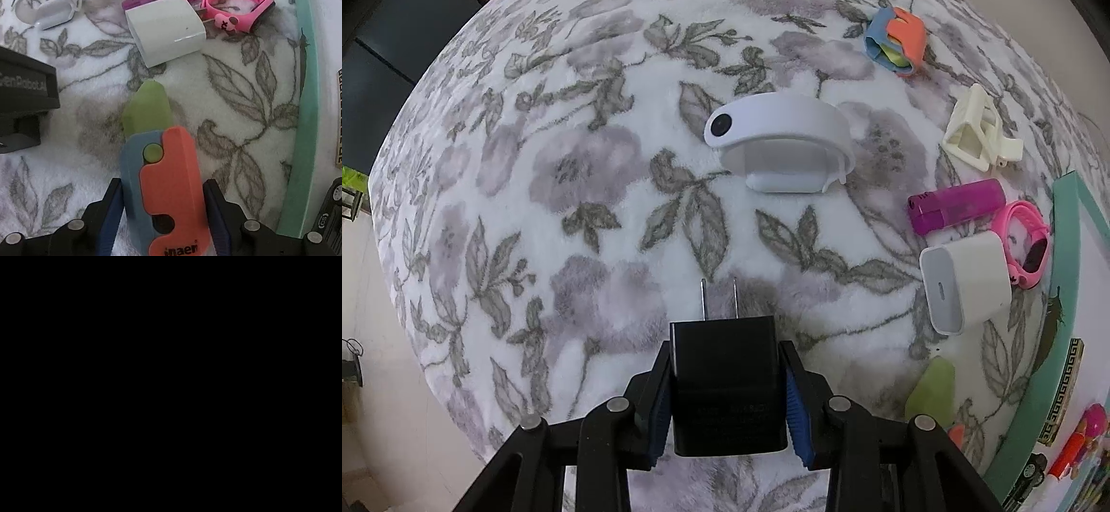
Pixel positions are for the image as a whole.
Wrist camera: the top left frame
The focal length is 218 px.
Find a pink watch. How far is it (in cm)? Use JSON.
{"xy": [239, 4], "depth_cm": 15.9}
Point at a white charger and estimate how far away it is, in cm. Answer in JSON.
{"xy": [165, 35], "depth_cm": 12.5}
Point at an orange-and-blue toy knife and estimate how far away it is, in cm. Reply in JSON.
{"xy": [165, 196], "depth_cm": 9.7}
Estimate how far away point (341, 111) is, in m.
0.122
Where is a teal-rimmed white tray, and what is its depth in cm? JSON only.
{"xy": [304, 61], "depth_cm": 12.9}
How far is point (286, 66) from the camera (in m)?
0.142
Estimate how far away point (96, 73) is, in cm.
14.8
